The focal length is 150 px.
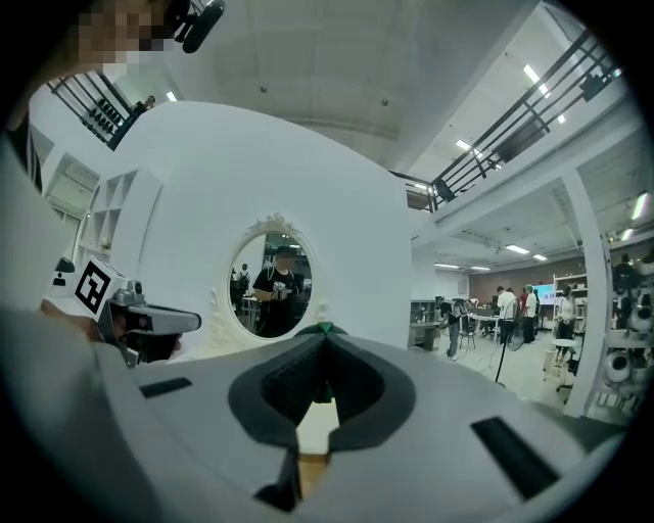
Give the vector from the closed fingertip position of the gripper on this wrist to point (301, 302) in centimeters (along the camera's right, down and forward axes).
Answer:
(-11.9, 17.9, 67.1)

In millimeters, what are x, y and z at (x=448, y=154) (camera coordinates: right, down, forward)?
(3525, -2999, 3249)

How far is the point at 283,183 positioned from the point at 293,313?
29.03 inches

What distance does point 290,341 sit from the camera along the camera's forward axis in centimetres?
9.3

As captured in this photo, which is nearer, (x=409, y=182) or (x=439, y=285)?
(x=409, y=182)

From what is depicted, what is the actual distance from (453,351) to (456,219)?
266.3 cm

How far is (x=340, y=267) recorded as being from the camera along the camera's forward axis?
805 mm

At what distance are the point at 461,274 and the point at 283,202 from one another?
239.87 inches

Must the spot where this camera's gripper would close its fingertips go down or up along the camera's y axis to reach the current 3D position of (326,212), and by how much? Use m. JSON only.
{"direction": "up", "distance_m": 0.307}

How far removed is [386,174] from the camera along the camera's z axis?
3.212 feet

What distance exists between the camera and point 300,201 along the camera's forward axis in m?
0.833

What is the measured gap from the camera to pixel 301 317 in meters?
0.765

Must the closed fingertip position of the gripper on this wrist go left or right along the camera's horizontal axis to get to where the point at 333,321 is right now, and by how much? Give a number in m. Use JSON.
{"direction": "right", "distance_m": 0.045}

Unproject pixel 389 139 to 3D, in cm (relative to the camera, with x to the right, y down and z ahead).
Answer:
(191.5, -358.0, 376.0)

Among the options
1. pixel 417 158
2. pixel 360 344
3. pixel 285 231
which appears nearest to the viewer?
pixel 360 344

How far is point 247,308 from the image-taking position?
74.8cm

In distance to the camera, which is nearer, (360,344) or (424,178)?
(360,344)

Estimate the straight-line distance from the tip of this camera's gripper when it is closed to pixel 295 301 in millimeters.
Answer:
708

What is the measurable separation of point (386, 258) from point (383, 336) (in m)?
0.444

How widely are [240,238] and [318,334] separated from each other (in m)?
0.815

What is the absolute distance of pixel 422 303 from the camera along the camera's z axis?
11.084 feet

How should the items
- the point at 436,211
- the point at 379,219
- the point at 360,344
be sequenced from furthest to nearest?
the point at 436,211 → the point at 379,219 → the point at 360,344

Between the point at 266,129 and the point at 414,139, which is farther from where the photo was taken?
the point at 414,139

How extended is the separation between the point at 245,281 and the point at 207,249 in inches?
11.43

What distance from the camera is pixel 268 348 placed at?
79 mm

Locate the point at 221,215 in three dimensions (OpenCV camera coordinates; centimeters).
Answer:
(-60.7, -25.1, 77.5)

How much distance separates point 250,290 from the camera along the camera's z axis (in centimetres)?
76.4
